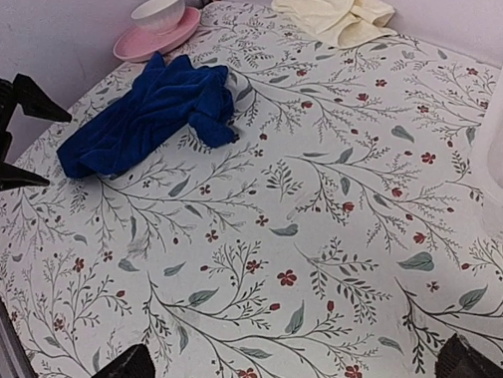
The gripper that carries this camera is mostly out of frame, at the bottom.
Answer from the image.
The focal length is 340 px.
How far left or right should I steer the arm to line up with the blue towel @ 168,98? It comes to 17 cm to the left.
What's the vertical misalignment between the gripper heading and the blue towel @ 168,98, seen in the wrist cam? It's 2 cm up.
